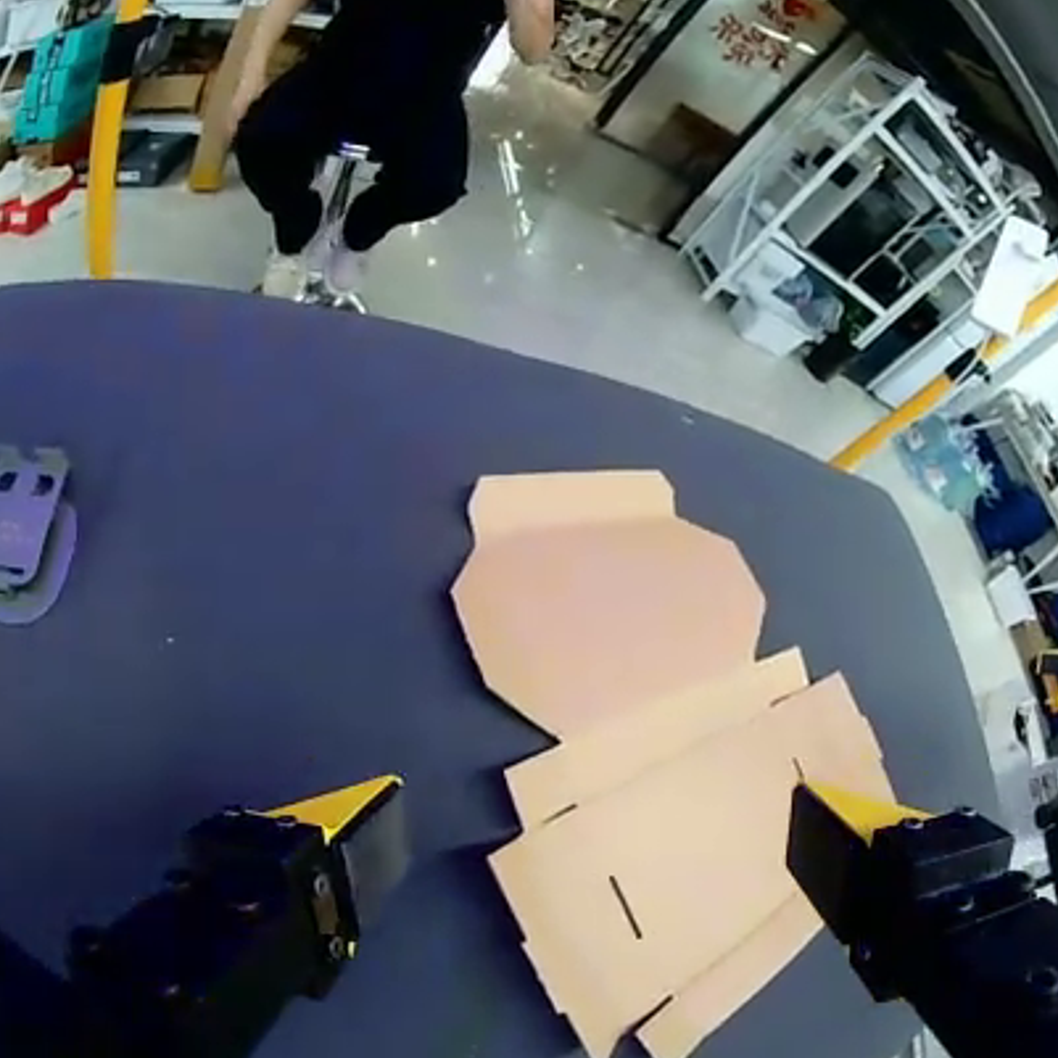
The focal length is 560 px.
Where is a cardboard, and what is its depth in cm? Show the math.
Location: (600, 602)
Endpoints: (557, 475), (648, 701)
Size in pixels = sqrt((648 - 557)^2 + (701 - 475)^2) = 244 px
True size ≈ 17.5 cm
Distance = focal length * true size / size in pixels = 560 * 17.5 / 244 = 40.2 cm
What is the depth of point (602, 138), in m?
3.664
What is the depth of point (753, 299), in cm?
264.5
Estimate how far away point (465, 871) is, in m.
0.252
